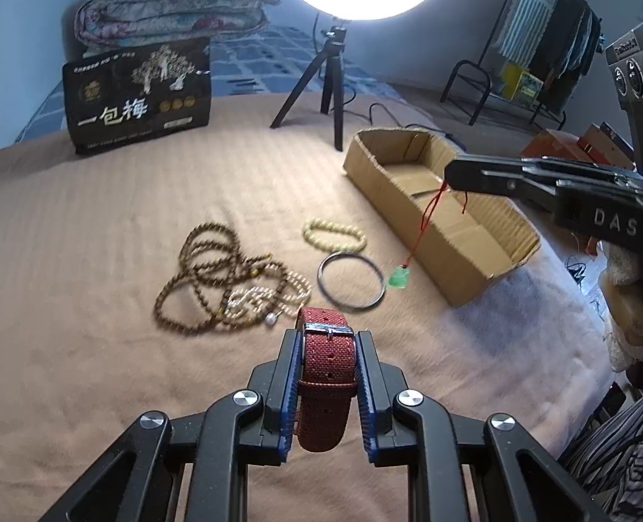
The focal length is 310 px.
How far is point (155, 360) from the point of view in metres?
0.222

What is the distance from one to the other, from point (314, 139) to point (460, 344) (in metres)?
0.380

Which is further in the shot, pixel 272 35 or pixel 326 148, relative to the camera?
pixel 272 35

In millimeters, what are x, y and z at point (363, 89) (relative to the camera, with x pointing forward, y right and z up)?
(727, 111, 458)

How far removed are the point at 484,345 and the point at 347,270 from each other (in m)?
0.177

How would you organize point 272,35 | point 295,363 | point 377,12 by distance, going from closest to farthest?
point 295,363, point 377,12, point 272,35

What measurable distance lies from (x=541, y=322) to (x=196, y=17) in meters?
1.258

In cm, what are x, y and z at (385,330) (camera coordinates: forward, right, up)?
(28.7, 6.2, -6.7)

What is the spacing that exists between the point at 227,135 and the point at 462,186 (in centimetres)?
40.1

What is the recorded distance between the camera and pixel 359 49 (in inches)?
61.64

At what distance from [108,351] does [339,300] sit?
0.737 feet

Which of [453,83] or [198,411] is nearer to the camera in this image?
[198,411]

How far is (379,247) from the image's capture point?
353 mm

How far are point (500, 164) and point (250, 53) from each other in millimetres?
970

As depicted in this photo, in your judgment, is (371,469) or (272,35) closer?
(371,469)

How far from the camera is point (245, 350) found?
247mm

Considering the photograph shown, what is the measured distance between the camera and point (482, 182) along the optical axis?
0.142m

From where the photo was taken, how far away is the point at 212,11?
2.482 ft

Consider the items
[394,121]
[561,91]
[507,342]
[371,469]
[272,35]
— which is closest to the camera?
[371,469]

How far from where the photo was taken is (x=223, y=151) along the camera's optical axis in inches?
16.29

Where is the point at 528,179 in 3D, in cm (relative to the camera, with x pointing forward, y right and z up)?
(11.9, 9.9, 3.9)

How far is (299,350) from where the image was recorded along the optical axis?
10.4cm

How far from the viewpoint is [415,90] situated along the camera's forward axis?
1.850 m
